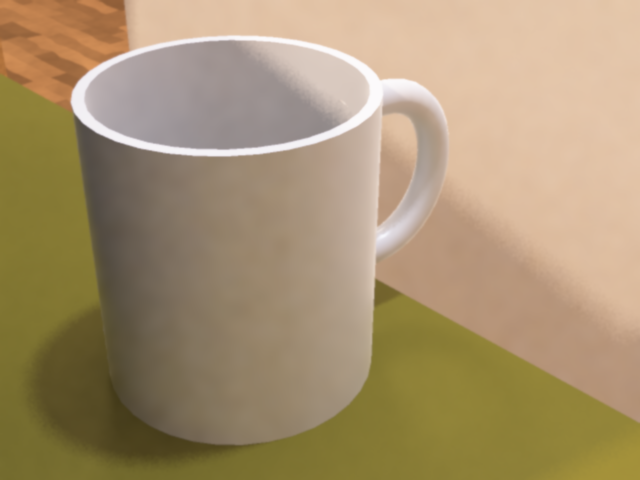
**Which one is more distant from the lens: the mug at (243, 232) or the spot at pixel (191, 438)?**
the spot at pixel (191, 438)

**What distance is the spot at pixel (162, 349) from the camera at (m)?**
0.234 m

**Please determine whether the spot at pixel (195, 310) is closer to the camera than the spot at pixel (44, 139). Return a boolean.**
true

**how far between the spot at pixel (195, 310) and the mug at (243, 232)
Measure in m.**
0.025 m

**The spot at pixel (201, 153) and the spot at pixel (309, 370): which is further from the camera?**
the spot at pixel (309, 370)

**The spot at pixel (108, 50) is how far from the camera (m)?**
2.723 m

